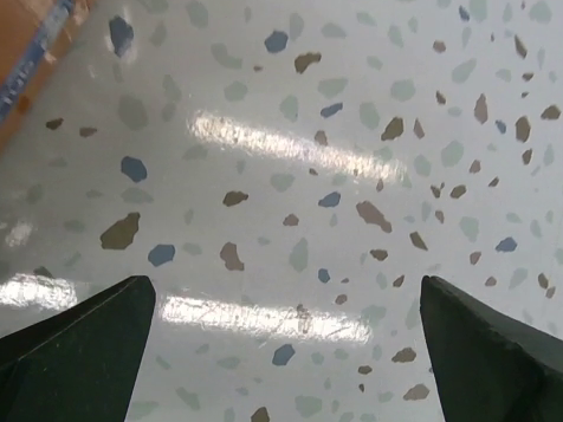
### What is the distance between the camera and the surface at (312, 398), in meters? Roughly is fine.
0.30m

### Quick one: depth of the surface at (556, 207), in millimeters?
349mm

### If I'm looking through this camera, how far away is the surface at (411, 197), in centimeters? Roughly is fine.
31cm

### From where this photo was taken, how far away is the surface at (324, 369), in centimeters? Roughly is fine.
30cm

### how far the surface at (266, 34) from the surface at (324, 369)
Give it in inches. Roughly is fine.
9in

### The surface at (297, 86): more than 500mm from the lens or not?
No

